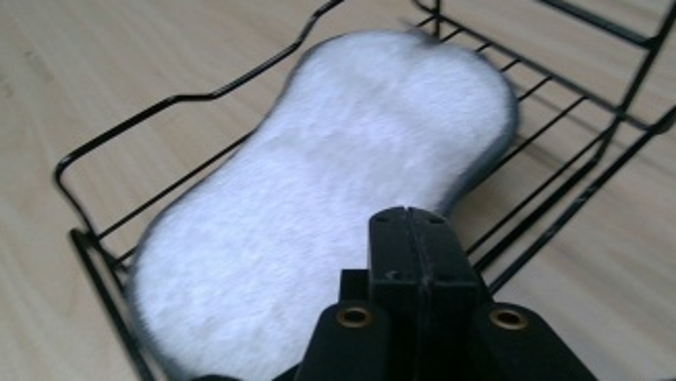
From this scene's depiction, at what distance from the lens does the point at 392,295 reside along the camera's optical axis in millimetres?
74

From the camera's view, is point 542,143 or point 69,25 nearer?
point 542,143

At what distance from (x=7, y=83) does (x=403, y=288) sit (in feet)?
1.166

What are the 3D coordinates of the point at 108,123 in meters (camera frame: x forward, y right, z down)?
(0.279, -0.137, -0.040)

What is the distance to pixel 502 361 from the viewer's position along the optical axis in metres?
0.058

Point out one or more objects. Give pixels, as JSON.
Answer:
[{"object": "black wire rack", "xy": [212, 96]}]

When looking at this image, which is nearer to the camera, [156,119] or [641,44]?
[641,44]

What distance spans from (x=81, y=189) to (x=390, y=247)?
221 mm

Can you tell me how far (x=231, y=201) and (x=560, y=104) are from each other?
0.175 metres

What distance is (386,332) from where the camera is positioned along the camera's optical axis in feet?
0.215

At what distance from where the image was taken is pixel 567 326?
0.163 meters

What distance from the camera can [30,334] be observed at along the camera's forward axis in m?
0.203

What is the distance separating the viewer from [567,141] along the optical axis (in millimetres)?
213

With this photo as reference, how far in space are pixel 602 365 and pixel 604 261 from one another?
0.042 metres

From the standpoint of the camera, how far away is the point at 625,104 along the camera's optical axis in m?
0.174

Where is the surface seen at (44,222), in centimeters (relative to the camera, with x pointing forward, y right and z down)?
(24.0, -15.2, 1.7)

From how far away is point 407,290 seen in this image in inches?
2.92

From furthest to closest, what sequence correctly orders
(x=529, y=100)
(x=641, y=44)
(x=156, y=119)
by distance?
(x=156, y=119), (x=529, y=100), (x=641, y=44)
